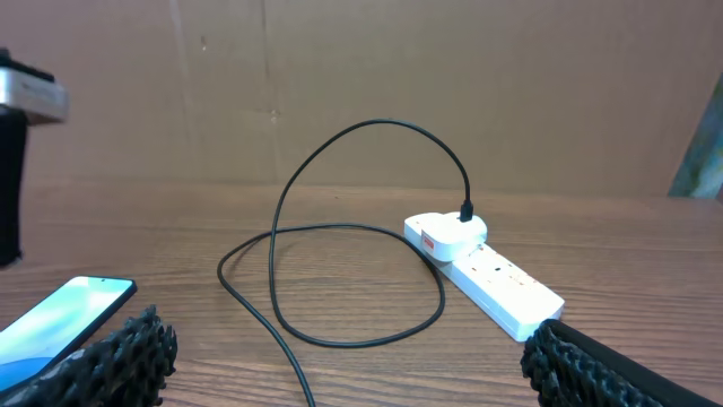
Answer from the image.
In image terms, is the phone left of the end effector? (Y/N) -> Y.
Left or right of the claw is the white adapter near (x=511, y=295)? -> right
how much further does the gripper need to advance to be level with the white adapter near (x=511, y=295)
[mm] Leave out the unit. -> 208
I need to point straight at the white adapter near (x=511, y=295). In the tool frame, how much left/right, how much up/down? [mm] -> 144 right / 154 down
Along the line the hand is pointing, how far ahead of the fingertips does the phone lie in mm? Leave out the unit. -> 172
